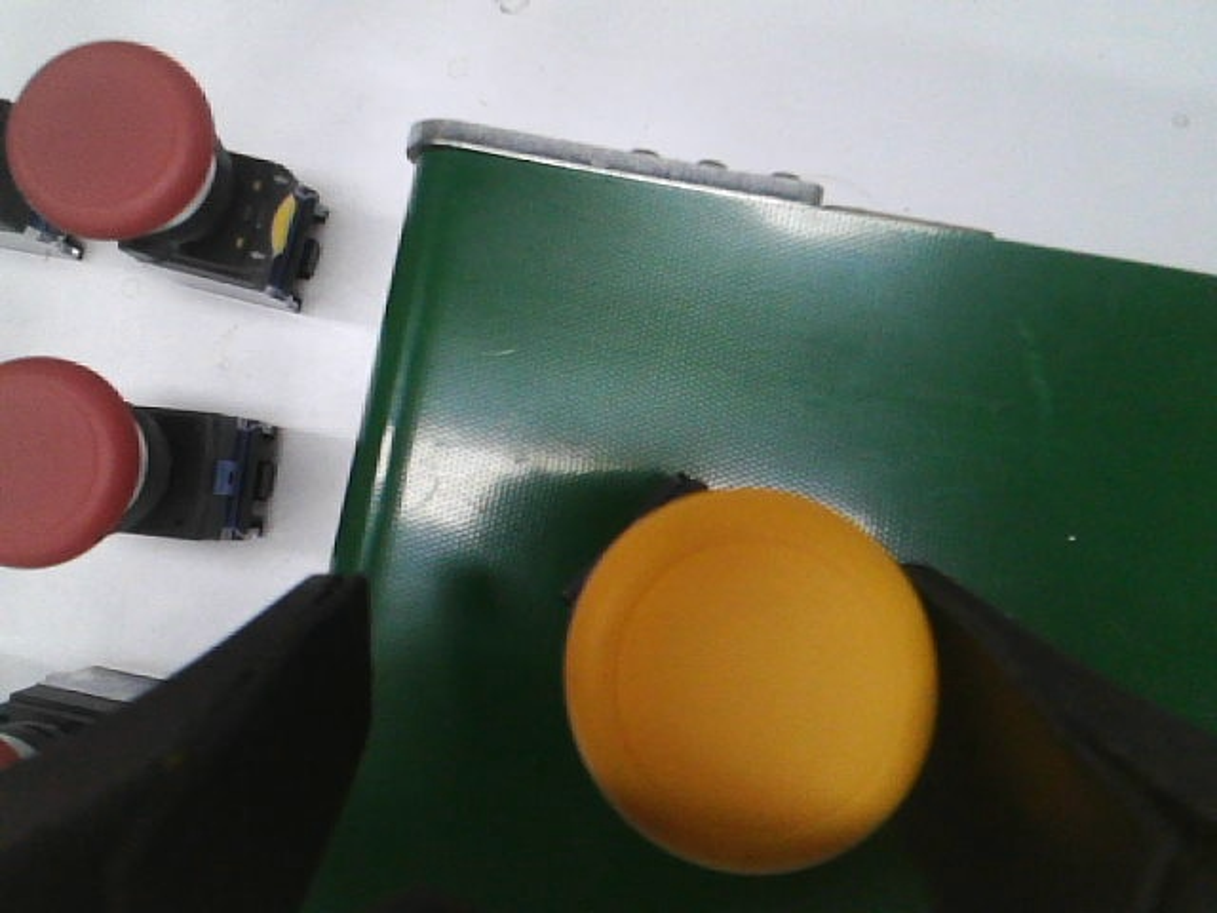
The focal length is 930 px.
Any idea how wide the yellow button at [753, 674] is? (Unit: cm) Digits only.
Answer:
4.1
teleop here, will the red button at [111, 132] fit between the pads at 2 cm open? Answer yes or no.
Answer:
no
For the red button at [111, 132] and the yellow button at [753, 674], whose distance to the camera is larger?
Answer:
red button
